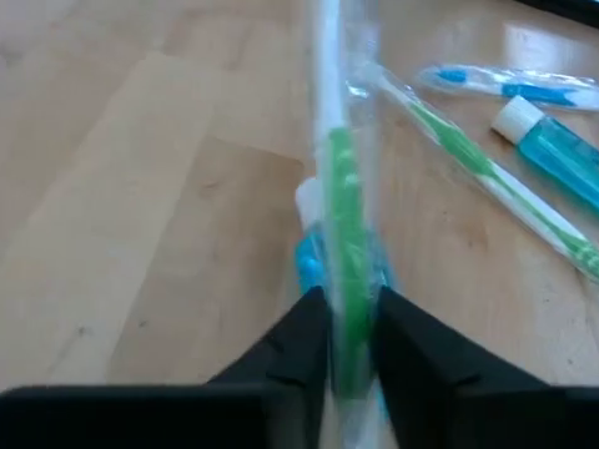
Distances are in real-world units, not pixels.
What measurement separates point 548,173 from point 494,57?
0.122 meters

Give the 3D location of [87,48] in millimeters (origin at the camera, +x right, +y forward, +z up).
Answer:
(-106, 204, 89)

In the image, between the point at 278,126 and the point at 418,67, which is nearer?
the point at 278,126

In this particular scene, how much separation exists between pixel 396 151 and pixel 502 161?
0.217 ft

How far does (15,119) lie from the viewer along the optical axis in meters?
0.169

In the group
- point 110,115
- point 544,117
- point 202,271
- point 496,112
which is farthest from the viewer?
point 496,112

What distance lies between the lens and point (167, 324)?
134mm

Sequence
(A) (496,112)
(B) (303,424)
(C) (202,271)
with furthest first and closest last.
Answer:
(A) (496,112), (C) (202,271), (B) (303,424)

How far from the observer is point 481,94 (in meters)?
0.262

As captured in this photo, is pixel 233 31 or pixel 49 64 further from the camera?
pixel 233 31

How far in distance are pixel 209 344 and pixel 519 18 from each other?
1.267 feet

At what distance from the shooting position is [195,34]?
0.231 m

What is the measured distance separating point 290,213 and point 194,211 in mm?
39

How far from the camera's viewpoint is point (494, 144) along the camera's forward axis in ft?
0.765

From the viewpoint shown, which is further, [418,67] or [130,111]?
[418,67]

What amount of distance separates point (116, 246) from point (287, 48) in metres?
0.161

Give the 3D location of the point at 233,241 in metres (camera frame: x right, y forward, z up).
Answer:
(-0.025, 0.158, -0.007)

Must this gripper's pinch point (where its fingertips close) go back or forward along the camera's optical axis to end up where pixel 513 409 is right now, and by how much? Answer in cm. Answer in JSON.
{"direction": "back", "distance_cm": 6.7}

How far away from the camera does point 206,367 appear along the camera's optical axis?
5.06 inches

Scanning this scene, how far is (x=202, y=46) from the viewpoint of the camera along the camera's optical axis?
0.225 meters

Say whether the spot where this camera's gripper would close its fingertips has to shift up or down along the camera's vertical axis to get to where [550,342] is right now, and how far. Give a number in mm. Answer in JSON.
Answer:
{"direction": "down", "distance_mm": 28}

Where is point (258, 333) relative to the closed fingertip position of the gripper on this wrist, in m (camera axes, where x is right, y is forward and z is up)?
(-0.027, 0.029, -0.017)

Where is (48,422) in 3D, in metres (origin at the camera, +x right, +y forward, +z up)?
(-0.023, 0.037, -0.018)

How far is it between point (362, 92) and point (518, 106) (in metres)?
0.091

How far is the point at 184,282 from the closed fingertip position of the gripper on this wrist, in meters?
0.063

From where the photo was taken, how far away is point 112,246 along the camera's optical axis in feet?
0.477

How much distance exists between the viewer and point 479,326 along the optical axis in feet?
0.520
